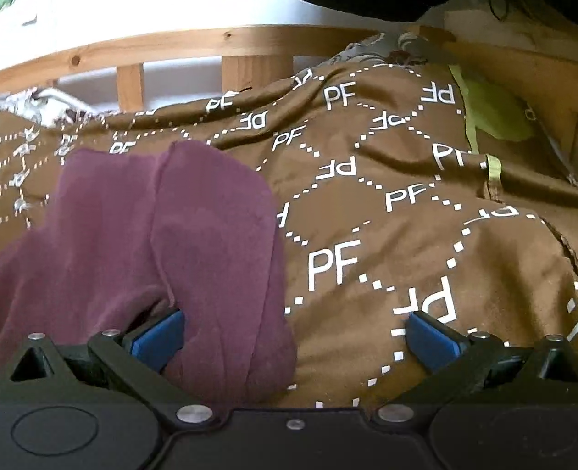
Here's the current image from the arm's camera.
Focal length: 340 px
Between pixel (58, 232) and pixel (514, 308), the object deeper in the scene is pixel (58, 232).
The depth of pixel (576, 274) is 10.3 cm.
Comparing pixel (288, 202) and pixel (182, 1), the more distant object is pixel (182, 1).
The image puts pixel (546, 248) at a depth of 11.9 cm.
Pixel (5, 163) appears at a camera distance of 36.4 cm.
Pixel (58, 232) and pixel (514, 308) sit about 28.6 cm from each other.
